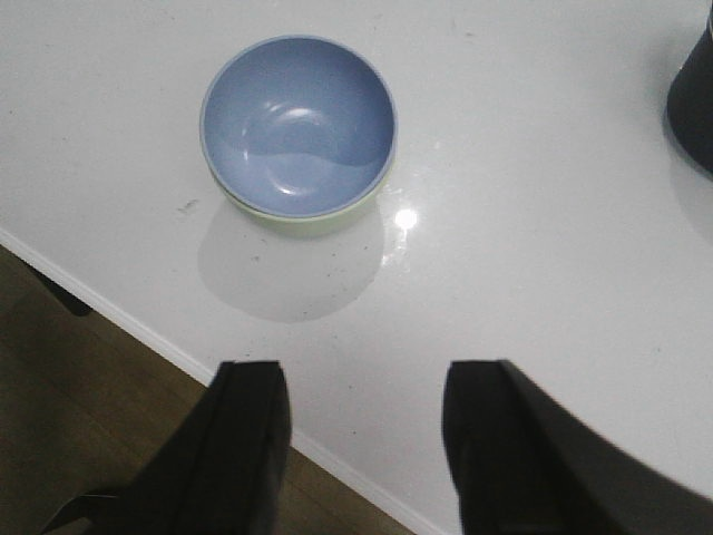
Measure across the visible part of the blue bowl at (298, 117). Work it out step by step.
Real span ≈ 13.3 cm
Edges: (201, 128), (394, 128)
Span in the image = 394 - 201 = 193 px
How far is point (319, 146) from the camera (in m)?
0.429
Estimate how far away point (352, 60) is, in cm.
39.3
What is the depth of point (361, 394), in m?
0.365
